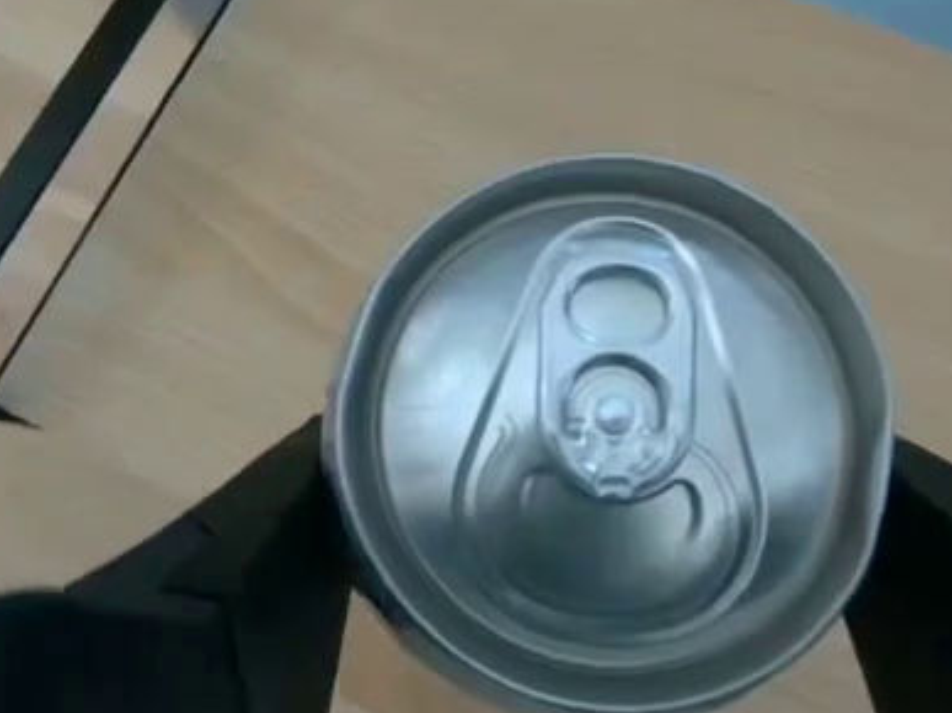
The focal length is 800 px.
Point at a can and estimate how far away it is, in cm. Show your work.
Pixel: (611, 436)
Edge pixels: (520, 710), (700, 171)
Apparent size = sqrt((700 - 520)^2 + (710 - 171)^2) = 568 px
Real size ≈ 6.0 cm
Distance = focal length * real size / apparent size = 800 * 6.0 / 568 = 8.5 cm
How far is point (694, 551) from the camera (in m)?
0.08
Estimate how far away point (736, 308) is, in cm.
8.8
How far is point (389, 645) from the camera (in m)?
0.32
